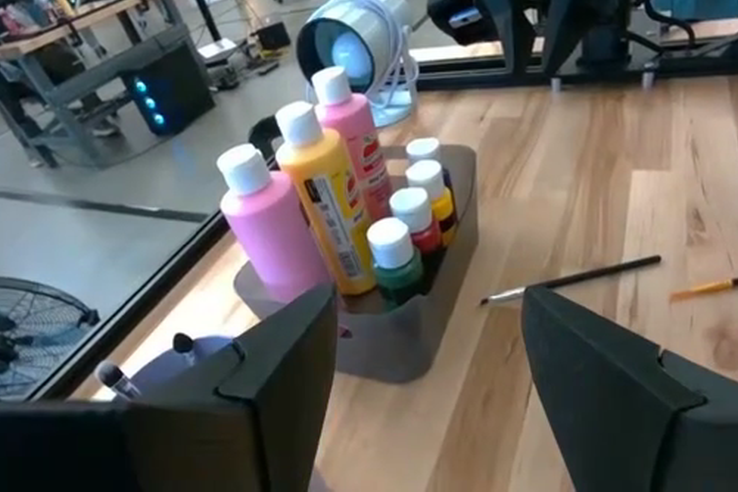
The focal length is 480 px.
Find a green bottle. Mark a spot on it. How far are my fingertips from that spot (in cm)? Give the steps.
Where the fingertips would meet: at (431, 314), depth ≈ 11.0 cm
Green bottle: at (399, 265), depth ≈ 30.7 cm
Forward = object depth - fingertip depth = 30.7 - 11.0 = 19.7 cm
Right of the fingertips ≈ -0.2 cm
Down from the fingertips ≈ 0.3 cm
Total distance = sqrt(forward^2 + right^2 + down^2) = sqrt(19.7^2 + (-0.2)^2 + 0.3^2) = 19.7 cm
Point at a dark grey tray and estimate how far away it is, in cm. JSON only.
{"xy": [389, 349], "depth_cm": 30.7}
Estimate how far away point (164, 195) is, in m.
2.725
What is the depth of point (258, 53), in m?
4.251
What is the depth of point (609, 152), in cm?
49.1
